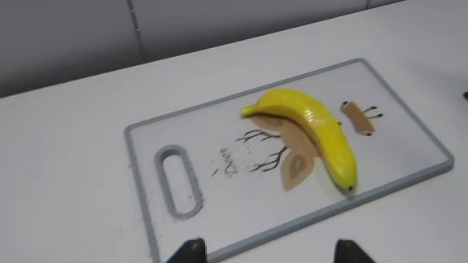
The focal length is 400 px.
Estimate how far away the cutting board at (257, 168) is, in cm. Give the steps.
Physical size ≈ 35.6 cm
Edge pixels: (140, 203), (419, 121)
Size in pixels = sqrt((419 - 140)^2 + (203 - 121)^2) = 291 px
Distance = focal length * physical size / size in pixels = 400 * 35.6 / 291 = 48.9 cm
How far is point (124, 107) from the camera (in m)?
0.563
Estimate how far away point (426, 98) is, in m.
0.532
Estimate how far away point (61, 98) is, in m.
0.582
